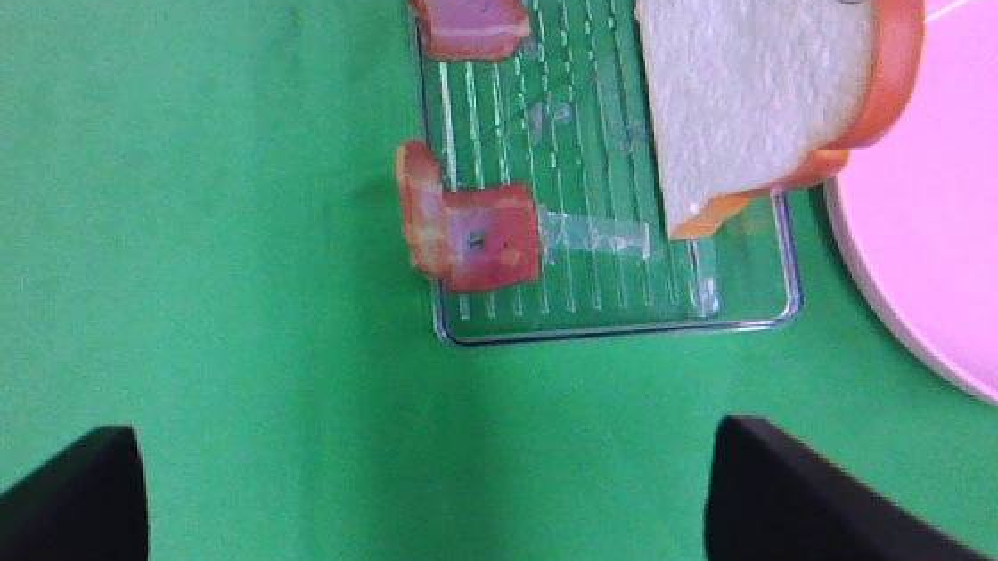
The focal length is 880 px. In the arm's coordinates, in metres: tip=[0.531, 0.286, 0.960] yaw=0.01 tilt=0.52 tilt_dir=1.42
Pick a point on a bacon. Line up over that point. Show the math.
Bacon: pixel (473, 16)
Spot straight below the gripper: (357, 419)
Gap right in the picture ≈ 0.045 m
Gap up in the picture ≈ 0.170 m
Picture right, in the arm's axes = (cos(yaw), sin(yaw)) = (cos(0.01), sin(0.01)) = (1.000, 0.010)
Picture up, in the arm's axes = (-sin(yaw), cos(yaw)) = (-0.010, 1.000)
Move = gap right × picture right + gap up × picture up = 0.045 × (1.000, 0.010) + 0.170 × (-0.010, 1.000) = (0.043, 0.170) m
New position = tip + move = (0.531, 0.286) + (0.043, 0.170) = (0.574, 0.456) m
Length of the move = √(0.043² + 0.170²) = 0.175 m
Lined up before moving (within 0.02 m)? 0.175 ≥ 0.02, so no
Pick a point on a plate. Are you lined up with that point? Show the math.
Plate: pixel (913, 202)
Spot straight below the gripper: (357, 419)
Gap right in the picture ≈ 0.230 m
Gap up in the picture ≈ 0.094 m
Picture right, in the arm's axes = (cos(yaw), sin(yaw)) = (cos(0.01), sin(0.01)) = (1.000, 0.010)
Picture up, in the arm's axes = (-sin(yaw), cos(yaw)) = (-0.010, 1.000)
Move = gap right × picture right + gap up × picture up = 0.230 × (1.000, 0.010) + 0.094 × (-0.010, 1.000) = (0.229, 0.096) m
New position = tip + move = (0.531, 0.286) + (0.229, 0.096) = (0.760, 0.382) m
Length of the move = √(0.229² + 0.096²) = 0.248 m
Lined up (within 0.02 m)? 0.248 ≥ 0.02, so no
